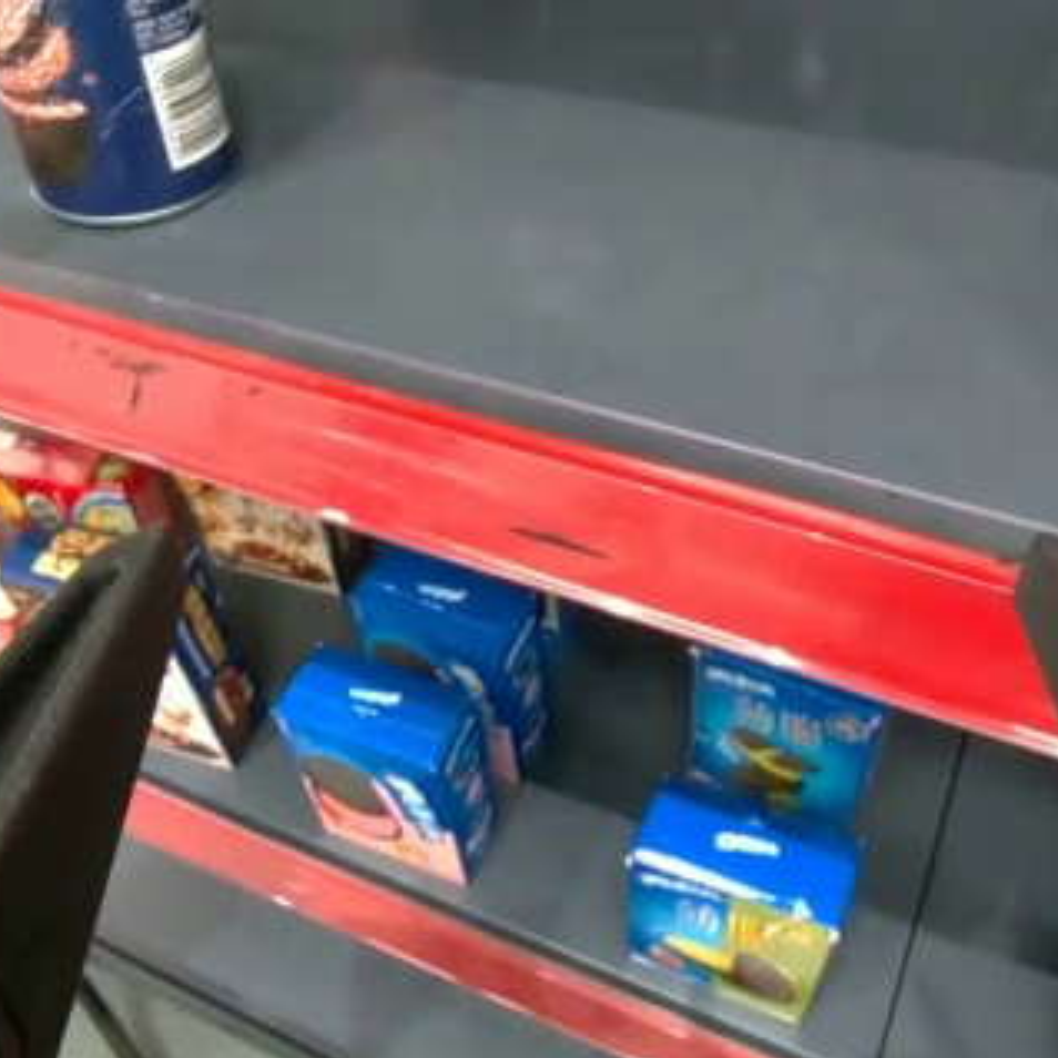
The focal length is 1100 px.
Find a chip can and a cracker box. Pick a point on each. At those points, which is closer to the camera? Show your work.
Chip can: at (104, 78), depth ≈ 29.7 cm
Cracker box: at (384, 730), depth ≈ 53.7 cm
Depths: 29.7 < 53.7
Closer to the camera: chip can
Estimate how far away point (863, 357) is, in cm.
27.2
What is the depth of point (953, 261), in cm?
29.2
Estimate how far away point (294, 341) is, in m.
0.293
